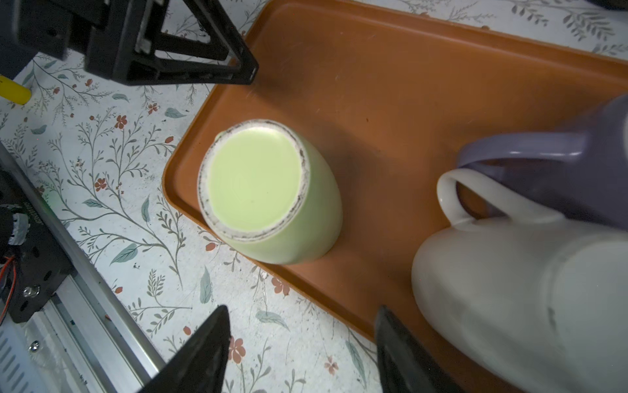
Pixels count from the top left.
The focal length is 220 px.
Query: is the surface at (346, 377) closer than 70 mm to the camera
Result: No.
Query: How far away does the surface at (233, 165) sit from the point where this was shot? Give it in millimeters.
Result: That's 108 mm.
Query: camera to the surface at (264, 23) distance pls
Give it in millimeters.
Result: It's roughly 266 mm from the lens.
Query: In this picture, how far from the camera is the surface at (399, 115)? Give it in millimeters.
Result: About 206 mm from the camera.
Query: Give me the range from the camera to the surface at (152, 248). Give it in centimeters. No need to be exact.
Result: 23 cm.
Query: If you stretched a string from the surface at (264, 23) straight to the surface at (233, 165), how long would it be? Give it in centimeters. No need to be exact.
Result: approx 24 cm
